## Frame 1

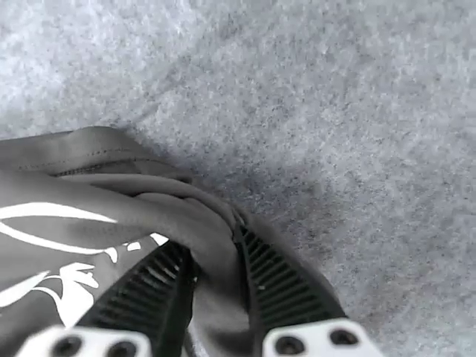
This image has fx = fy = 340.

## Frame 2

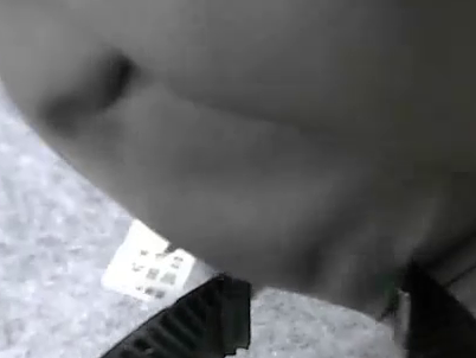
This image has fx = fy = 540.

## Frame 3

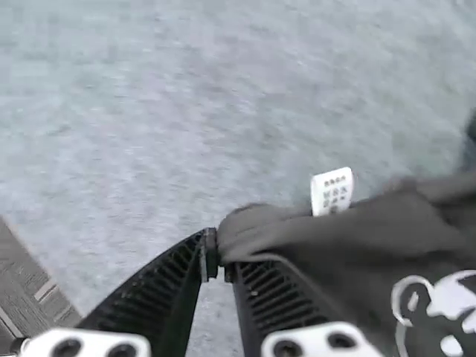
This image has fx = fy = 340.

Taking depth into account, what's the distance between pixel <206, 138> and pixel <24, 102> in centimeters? About 13.7 centimeters apart.
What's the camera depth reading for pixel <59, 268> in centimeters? I'd estimate 24.3 centimeters.
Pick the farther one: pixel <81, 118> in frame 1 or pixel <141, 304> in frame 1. Probably pixel <81, 118> in frame 1.
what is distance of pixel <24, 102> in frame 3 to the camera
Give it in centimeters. Roughly 24.3 centimeters from the viewpoint.
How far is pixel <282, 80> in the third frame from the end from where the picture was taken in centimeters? Depth: 15.0 centimeters.
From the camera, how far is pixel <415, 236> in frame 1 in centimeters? That's 16.2 centimeters.
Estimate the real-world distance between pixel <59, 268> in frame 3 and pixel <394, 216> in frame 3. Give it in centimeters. About 22.3 centimeters.
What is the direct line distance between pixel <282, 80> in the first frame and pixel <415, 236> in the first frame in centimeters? Just about 9.7 centimeters.
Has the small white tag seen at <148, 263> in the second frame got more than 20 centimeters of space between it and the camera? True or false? False
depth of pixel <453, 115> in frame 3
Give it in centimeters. About 19.4 centimeters.
